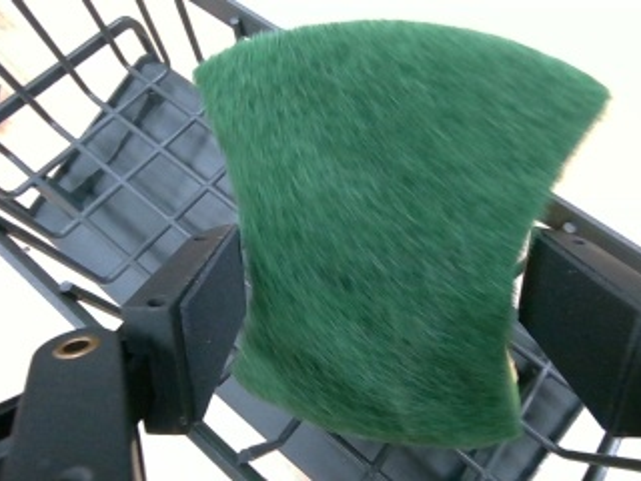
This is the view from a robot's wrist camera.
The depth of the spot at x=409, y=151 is 7.7 centimeters.
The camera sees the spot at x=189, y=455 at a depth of 17.4 centimeters.
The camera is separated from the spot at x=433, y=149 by 7.6 centimeters.
